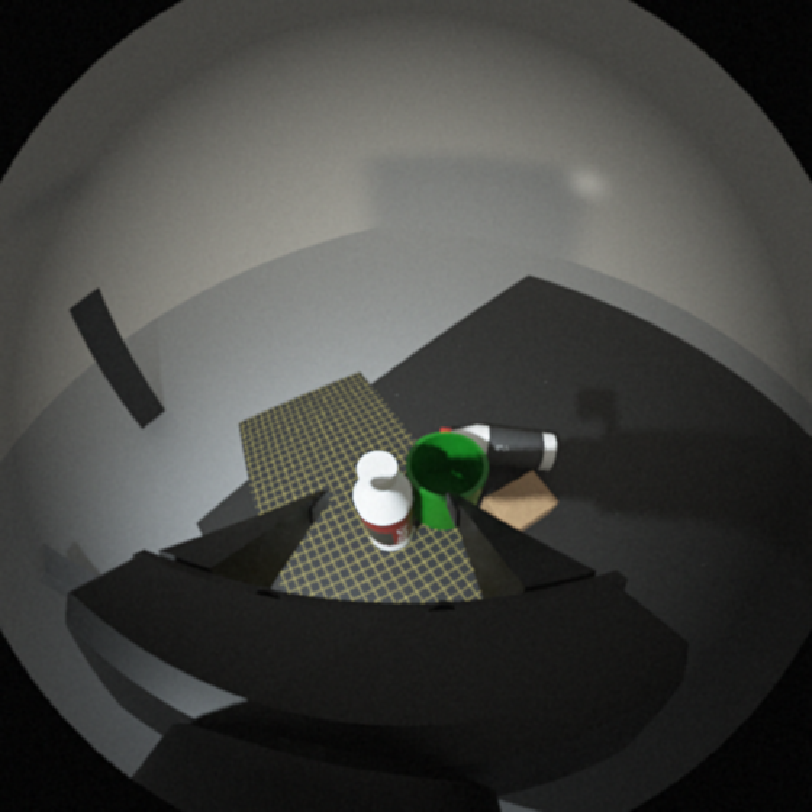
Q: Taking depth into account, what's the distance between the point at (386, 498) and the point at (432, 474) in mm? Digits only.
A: 141
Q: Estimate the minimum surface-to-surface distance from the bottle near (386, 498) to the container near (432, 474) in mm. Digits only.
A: 4
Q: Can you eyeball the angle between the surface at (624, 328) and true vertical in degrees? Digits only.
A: 90
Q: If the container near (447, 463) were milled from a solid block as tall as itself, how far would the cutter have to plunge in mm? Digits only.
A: 72
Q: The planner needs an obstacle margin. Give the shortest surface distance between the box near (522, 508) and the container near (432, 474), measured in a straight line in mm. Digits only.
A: 6
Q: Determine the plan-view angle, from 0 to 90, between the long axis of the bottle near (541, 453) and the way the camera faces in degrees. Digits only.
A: 75
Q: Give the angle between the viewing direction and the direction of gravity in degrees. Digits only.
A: 46
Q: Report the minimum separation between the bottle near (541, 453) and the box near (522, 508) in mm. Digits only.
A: 10
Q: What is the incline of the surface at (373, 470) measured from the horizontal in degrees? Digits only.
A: 0
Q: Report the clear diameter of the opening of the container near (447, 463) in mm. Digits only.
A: 73
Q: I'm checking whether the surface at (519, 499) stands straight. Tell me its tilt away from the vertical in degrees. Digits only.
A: 90
